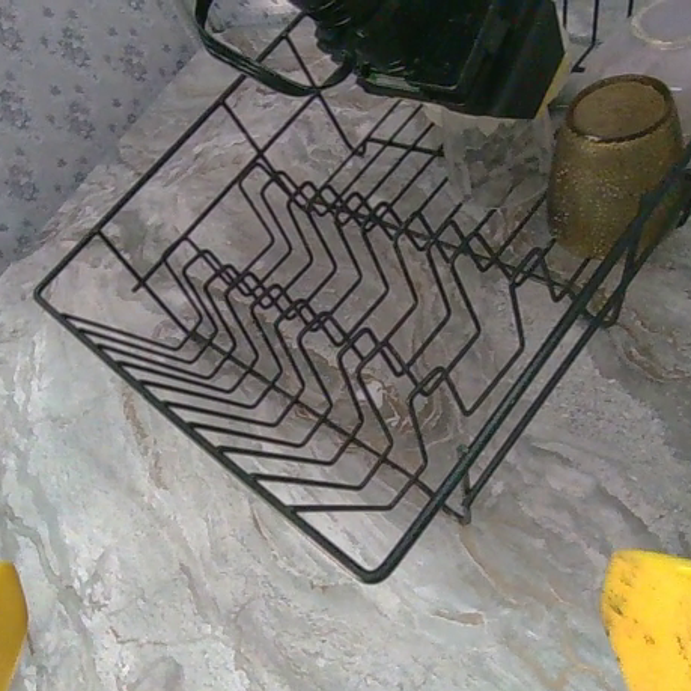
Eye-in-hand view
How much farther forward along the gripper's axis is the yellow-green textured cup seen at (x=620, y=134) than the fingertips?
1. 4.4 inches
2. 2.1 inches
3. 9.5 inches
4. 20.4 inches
3. 9.5 inches
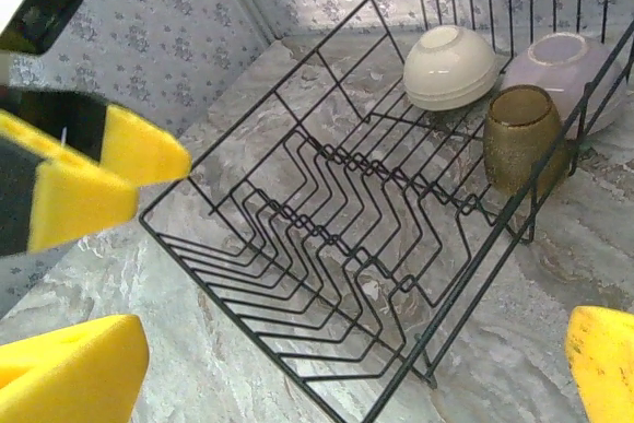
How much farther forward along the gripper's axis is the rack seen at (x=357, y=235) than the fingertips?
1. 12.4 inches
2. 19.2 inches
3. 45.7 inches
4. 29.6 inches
1. 12.4 inches
